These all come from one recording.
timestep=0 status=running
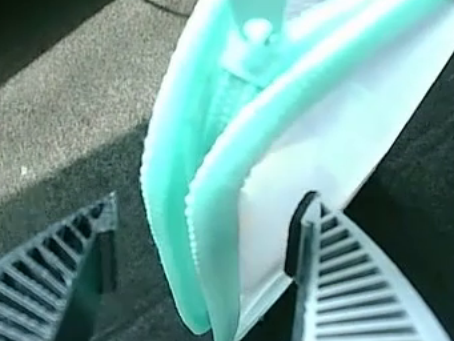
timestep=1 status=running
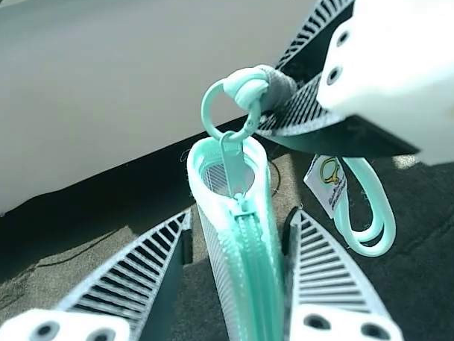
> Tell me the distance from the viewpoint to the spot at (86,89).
382 millimeters
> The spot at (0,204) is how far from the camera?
441 millimeters
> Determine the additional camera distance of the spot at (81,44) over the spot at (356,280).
250 millimeters
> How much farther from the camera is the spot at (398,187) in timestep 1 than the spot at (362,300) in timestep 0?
299 millimeters
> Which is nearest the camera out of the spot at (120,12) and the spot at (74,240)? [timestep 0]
The spot at (74,240)
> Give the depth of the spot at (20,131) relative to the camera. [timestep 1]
387 millimeters
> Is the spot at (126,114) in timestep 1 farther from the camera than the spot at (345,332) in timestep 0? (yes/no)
Yes
